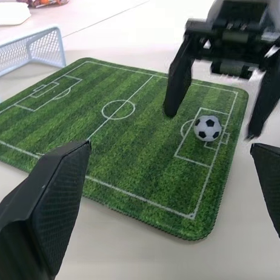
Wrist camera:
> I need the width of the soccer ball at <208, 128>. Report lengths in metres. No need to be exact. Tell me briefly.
Probably around 0.02 m.
